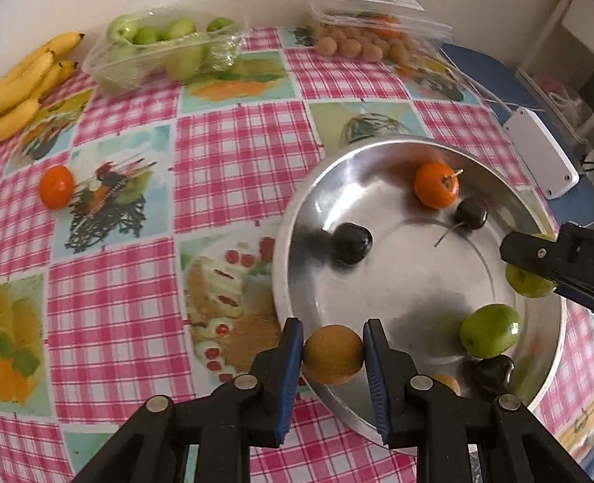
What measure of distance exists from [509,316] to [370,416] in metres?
0.115

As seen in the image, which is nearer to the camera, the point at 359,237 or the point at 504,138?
the point at 359,237

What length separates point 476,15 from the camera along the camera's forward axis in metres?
0.337

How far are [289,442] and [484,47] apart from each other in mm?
677

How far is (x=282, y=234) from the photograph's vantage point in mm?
171

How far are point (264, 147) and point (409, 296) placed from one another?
0.544 ft

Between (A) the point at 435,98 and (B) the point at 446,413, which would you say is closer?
(B) the point at 446,413

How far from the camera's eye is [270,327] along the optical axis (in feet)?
0.591

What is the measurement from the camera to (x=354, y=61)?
32.0cm

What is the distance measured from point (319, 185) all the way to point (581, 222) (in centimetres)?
35.3

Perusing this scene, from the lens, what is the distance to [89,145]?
231mm

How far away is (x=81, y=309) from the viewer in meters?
0.171

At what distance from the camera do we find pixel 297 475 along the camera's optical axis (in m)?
0.139

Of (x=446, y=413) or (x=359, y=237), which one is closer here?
(x=446, y=413)

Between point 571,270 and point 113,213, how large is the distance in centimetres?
28.1

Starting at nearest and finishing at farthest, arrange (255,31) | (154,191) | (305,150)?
(154,191) → (305,150) → (255,31)

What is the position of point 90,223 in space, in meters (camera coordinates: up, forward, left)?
(0.016, 0.200, 0.172)

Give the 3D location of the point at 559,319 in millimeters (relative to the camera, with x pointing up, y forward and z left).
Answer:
(-62, 158, -206)

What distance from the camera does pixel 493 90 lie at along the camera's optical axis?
344 mm

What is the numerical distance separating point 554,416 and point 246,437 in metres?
0.273

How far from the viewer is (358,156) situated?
205 mm

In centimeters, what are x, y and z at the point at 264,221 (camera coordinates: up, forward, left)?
(1.5, 21.1, 2.3)

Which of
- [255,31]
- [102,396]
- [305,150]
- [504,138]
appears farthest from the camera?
[255,31]
